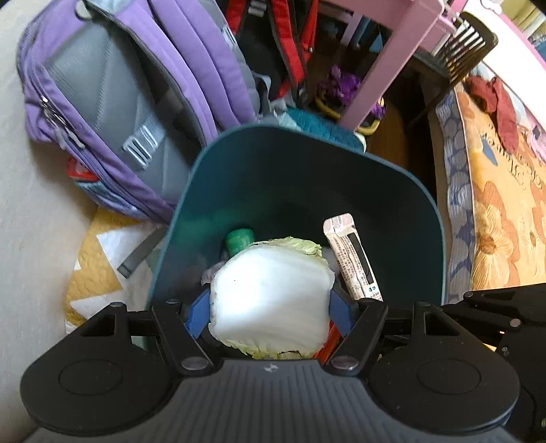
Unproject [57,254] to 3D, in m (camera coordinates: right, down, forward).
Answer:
(-0.367, 0.046, 0.326)

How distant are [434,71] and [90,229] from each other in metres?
1.335

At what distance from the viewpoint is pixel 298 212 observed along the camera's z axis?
32.3 centimetres

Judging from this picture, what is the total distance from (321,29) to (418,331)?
1846mm

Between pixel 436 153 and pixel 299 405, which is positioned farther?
pixel 436 153

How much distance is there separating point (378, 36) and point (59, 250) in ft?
5.580

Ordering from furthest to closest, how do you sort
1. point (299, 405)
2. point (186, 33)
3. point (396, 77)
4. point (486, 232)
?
1. point (396, 77)
2. point (486, 232)
3. point (186, 33)
4. point (299, 405)

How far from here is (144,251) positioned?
1.338 ft

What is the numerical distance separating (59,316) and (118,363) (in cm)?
49.6

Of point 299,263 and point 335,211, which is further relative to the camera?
point 335,211

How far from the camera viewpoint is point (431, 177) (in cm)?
110.1

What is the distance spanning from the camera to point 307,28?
1.299ft

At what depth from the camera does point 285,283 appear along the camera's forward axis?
0.448ft

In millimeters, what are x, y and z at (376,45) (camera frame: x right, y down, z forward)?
(659, -1134, 1187)

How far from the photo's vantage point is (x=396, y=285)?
245 mm

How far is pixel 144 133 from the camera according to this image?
0.261m

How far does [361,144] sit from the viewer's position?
573 millimetres

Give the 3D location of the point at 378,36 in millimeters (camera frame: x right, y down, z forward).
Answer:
(629, -1113, 1078)

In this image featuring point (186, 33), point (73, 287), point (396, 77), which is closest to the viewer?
point (186, 33)

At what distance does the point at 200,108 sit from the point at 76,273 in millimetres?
372

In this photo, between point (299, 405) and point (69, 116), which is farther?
point (69, 116)

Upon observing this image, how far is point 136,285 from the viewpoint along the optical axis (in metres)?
0.390

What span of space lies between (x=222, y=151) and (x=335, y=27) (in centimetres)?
169.8
